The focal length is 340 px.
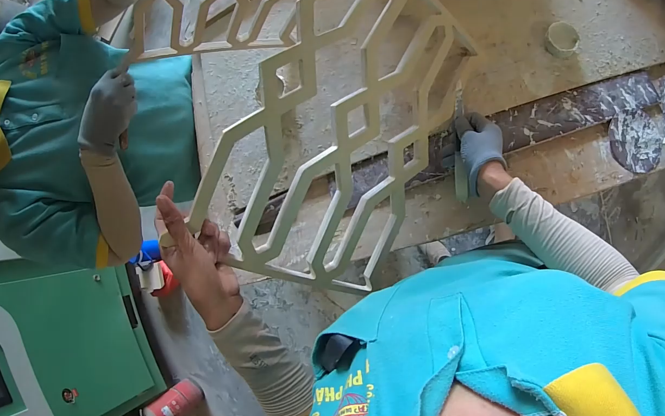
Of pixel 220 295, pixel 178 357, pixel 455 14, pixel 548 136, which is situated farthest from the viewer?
pixel 178 357

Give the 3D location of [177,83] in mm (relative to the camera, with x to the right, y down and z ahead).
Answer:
(-365, -265, 661)

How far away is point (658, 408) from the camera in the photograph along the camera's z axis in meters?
0.100

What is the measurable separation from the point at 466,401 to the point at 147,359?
78.63 inches

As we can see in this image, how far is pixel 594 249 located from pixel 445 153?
0.872 ft

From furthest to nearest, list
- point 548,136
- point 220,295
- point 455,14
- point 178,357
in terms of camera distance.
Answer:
1. point 178,357
2. point 455,14
3. point 548,136
4. point 220,295

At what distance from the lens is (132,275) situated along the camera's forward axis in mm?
1738

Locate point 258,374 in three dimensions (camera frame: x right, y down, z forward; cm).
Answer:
(-9.3, 18.8, 34.4)

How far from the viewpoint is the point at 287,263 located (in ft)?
1.994

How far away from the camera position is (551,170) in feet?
1.472

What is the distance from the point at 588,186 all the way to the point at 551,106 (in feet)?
0.493

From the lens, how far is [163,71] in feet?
2.071

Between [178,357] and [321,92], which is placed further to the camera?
[178,357]

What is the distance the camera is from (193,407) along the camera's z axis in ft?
5.498

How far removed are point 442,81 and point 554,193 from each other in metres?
0.265

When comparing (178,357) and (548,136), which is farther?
(178,357)

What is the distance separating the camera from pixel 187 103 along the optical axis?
0.681m

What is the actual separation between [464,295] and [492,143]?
0.235 meters

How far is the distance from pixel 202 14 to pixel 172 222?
0.314 m

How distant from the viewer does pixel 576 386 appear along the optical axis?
12.3 centimetres

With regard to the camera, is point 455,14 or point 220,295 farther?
point 455,14

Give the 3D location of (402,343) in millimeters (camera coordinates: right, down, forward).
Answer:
(51, 107, 244)

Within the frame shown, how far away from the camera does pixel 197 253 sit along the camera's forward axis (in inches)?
12.39
